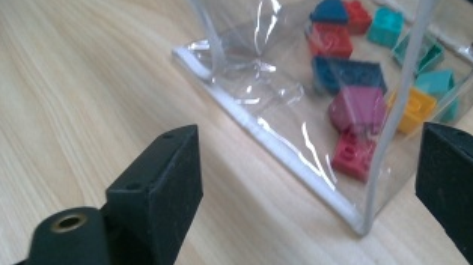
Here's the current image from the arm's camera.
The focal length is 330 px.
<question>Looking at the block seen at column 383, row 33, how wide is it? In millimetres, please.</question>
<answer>27</answer>
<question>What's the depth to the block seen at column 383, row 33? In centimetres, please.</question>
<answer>32.0</answer>
